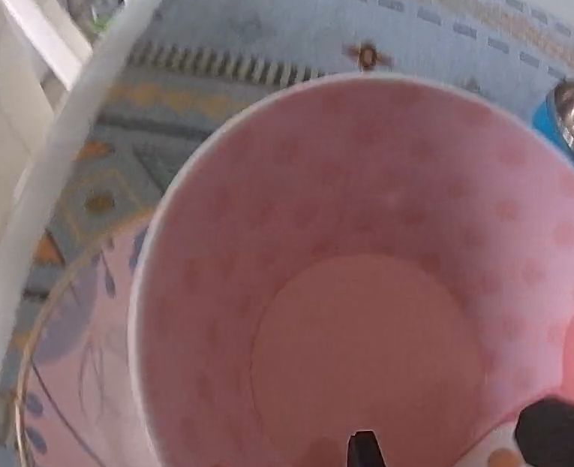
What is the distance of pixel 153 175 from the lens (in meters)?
0.272

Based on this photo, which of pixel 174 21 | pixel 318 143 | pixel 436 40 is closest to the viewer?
pixel 318 143

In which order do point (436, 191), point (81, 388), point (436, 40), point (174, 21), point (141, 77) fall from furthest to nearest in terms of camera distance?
point (436, 40) → point (174, 21) → point (141, 77) → point (81, 388) → point (436, 191)

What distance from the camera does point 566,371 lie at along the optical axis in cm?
13.0

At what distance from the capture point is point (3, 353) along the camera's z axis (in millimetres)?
208

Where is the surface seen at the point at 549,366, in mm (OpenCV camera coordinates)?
(91, 42, 136)

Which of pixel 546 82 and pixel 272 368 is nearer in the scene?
pixel 272 368

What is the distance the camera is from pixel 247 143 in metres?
0.106

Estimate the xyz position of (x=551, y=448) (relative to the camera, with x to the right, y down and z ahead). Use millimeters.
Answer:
(64, 49, 89)

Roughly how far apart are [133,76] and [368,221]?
23.8 cm

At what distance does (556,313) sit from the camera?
0.138 meters

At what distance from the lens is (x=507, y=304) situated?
150mm

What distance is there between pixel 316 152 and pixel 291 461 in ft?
0.291

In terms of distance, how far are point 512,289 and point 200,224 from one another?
0.111 meters

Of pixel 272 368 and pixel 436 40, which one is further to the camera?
pixel 436 40

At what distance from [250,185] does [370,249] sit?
5.9cm

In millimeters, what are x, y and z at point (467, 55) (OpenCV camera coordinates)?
(167, -176, 393)

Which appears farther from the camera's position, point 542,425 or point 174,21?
point 174,21

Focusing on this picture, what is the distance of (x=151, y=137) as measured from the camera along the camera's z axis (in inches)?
11.21

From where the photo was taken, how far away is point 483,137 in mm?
130

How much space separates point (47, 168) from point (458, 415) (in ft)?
0.868

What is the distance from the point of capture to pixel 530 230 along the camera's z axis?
140 mm

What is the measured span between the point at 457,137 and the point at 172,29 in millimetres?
283
